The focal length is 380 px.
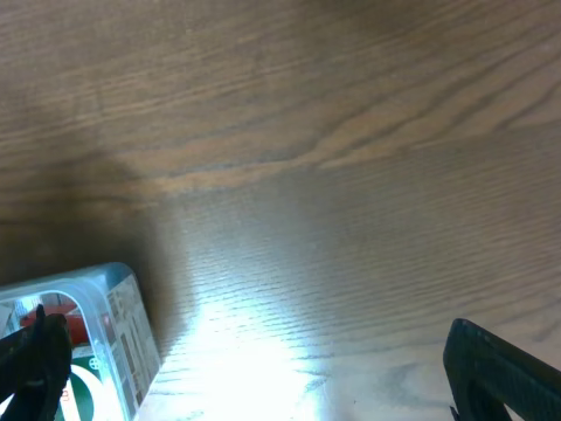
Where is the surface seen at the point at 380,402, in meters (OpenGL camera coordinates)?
(0.087, -0.169, -0.339)

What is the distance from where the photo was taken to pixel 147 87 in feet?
1.01

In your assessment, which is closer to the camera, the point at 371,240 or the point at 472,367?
the point at 472,367

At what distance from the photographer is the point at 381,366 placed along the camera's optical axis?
33.4cm

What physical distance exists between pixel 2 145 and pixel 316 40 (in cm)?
28.3

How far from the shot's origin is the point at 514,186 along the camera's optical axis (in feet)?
1.03

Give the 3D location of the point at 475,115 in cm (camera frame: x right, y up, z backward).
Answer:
(15.4, 7.5, -30.8)

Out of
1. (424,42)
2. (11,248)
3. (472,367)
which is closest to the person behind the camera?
(472,367)

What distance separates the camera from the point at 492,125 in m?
0.31

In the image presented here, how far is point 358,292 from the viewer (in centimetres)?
32.7

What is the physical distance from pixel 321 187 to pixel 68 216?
222mm

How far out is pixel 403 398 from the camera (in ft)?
1.11

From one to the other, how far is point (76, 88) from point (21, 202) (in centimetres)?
11.3

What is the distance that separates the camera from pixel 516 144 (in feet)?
1.02

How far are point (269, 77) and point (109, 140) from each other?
0.477ft

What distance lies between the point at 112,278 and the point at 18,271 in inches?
4.63

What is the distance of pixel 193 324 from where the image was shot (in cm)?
33.3

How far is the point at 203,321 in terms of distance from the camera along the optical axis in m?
0.33

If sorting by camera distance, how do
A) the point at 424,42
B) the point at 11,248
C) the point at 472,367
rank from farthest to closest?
the point at 11,248, the point at 424,42, the point at 472,367

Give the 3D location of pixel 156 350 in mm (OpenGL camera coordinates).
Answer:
(-111, -125, -331)

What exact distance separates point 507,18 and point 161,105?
280mm

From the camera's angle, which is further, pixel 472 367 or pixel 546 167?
pixel 546 167
